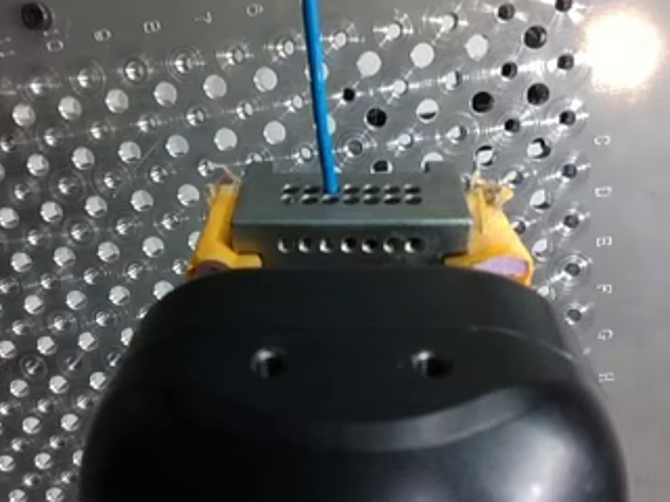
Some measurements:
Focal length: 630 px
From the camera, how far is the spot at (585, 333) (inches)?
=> 10.4 in
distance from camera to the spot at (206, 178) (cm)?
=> 25.6 cm
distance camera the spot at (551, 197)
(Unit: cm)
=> 24.7 cm
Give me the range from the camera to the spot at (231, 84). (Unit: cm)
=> 24.4 cm
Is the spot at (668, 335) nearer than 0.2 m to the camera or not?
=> Nope
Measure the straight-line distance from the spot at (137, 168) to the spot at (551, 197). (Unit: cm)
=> 16.7 cm
